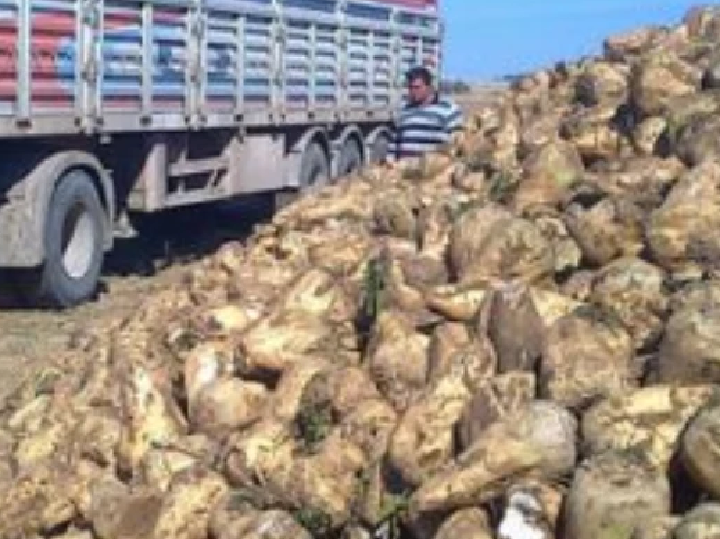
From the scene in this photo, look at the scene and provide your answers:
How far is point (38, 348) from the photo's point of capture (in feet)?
34.8

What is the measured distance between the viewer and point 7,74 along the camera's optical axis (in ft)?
34.5

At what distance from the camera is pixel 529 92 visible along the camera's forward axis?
24.6ft

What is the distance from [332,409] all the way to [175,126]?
827 centimetres

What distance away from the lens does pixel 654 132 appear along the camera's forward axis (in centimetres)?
598

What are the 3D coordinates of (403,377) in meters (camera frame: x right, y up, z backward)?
(0.12, -0.31, -4.87)

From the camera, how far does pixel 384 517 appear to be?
4.38 metres

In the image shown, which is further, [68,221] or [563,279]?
[68,221]

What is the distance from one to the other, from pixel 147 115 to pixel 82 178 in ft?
2.73

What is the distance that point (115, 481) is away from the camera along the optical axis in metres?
4.95

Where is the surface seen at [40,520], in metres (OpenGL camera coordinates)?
(-0.93, -0.73, -4.95)

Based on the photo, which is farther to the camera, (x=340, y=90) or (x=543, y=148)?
(x=340, y=90)

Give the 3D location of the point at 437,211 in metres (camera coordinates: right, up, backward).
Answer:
(0.27, 0.20, -5.92)

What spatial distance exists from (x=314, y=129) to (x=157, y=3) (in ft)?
12.9

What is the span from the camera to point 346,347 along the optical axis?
17.4 ft

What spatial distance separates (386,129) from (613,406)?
46.9ft

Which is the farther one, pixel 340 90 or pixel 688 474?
pixel 340 90

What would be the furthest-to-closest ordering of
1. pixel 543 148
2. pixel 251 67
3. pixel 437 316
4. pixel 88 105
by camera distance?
pixel 251 67, pixel 88 105, pixel 543 148, pixel 437 316

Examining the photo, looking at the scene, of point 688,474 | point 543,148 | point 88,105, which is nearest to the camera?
point 688,474

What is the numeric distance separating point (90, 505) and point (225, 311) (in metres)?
1.03

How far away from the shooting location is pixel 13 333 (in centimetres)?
1109

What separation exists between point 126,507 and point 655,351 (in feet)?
4.96

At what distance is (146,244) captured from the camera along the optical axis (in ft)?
51.0
